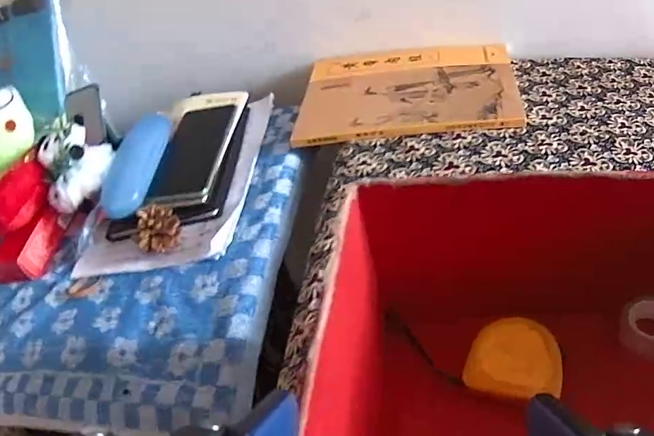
Query: Scanning the photo from the right edge inward, does the tape roll show up earlier than the orange tape measure?
Result: yes
Query: If columns are counted from the image's right edge, is the orange tape measure's column number minus the tape roll's positive or negative?
Result: positive
